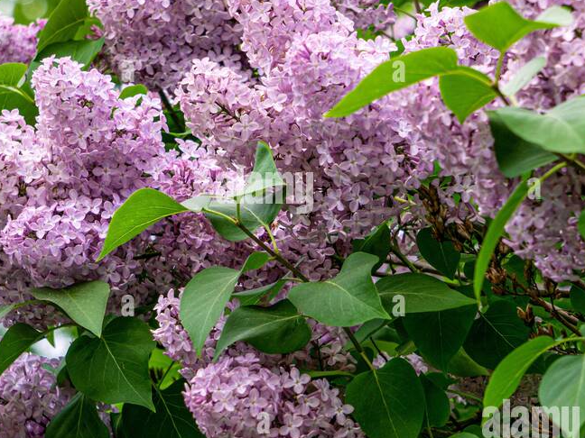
direct distance the lilac flower cluster at (62,190)–the green leaf at (394,77) (cm): 21.2
